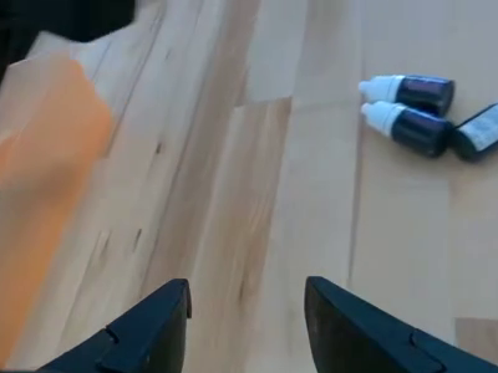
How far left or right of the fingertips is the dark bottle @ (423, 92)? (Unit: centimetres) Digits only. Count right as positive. 9.6
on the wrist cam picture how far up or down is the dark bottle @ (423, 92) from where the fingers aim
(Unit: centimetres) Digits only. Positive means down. -5.1
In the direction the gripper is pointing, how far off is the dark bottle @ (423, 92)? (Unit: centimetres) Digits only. 11.7
